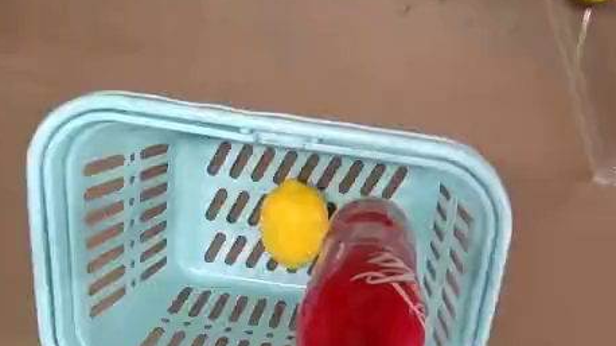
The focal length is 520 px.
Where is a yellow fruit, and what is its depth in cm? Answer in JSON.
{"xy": [295, 224], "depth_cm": 47.3}
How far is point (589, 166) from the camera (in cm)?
51.8
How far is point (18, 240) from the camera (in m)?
0.54
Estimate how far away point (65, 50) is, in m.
0.48
